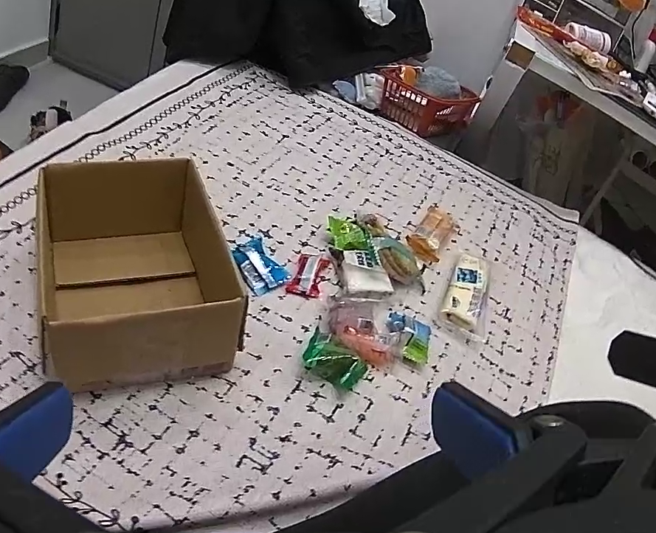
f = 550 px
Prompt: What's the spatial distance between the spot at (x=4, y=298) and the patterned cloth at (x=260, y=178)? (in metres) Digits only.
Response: 0.352

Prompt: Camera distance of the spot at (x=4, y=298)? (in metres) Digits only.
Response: 0.450

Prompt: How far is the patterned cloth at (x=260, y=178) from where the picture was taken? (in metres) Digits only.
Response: 0.687

